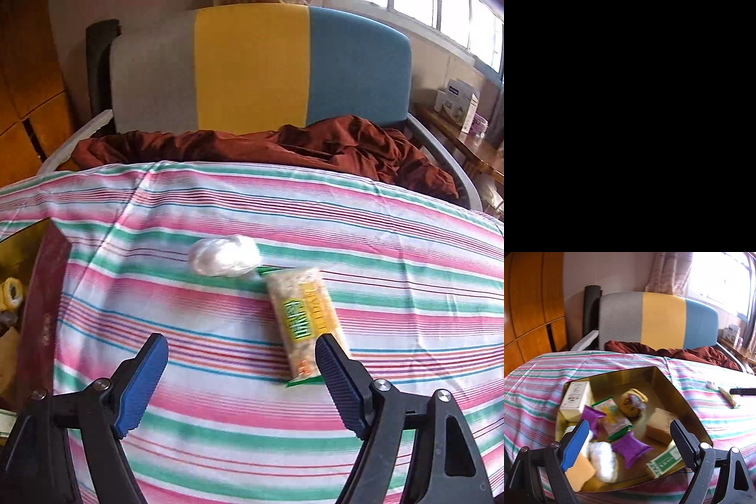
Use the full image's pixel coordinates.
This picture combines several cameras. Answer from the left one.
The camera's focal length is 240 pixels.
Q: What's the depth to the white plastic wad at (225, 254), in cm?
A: 19.4cm
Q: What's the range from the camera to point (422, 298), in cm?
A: 21.3cm
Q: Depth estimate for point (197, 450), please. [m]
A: 0.130m
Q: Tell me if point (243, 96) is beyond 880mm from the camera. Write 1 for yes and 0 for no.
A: 0
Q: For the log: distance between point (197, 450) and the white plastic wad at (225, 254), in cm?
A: 16.1cm
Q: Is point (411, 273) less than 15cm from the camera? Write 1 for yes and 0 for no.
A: 0
